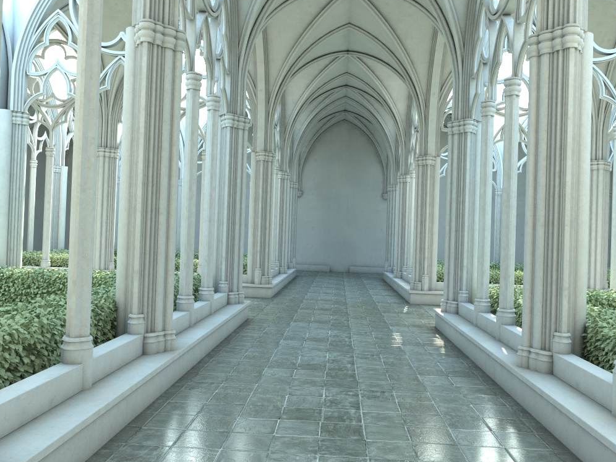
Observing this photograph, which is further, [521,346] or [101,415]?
[521,346]

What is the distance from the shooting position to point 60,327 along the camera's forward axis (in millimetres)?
4963

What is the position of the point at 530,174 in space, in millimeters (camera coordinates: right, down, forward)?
(2478, -626, 6099)

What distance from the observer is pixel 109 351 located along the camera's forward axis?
5.16 meters

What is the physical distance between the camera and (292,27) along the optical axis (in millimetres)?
14334

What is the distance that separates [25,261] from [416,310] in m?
11.5

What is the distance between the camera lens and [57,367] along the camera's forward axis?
4462 millimetres

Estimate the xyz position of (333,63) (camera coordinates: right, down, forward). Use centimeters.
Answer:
(84, -559, 1827)

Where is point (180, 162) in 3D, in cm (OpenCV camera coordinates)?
(-567, -302, 2431)

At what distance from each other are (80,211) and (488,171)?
6582 millimetres

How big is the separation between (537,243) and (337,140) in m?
22.6

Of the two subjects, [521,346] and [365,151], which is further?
[365,151]

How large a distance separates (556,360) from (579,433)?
1352 mm

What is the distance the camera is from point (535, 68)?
240 inches

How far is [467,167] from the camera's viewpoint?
10.4 m

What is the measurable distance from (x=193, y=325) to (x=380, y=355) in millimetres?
2784

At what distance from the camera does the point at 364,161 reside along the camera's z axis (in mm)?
28031

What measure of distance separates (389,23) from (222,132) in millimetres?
6018

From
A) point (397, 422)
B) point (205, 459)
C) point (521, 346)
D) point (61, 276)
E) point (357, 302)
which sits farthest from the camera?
point (357, 302)

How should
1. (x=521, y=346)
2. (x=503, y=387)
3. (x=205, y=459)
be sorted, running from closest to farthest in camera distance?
1. (x=205, y=459)
2. (x=521, y=346)
3. (x=503, y=387)

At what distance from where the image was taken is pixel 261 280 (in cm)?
1527

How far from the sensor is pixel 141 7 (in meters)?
6.12

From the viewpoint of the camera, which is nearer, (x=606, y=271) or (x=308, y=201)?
(x=606, y=271)
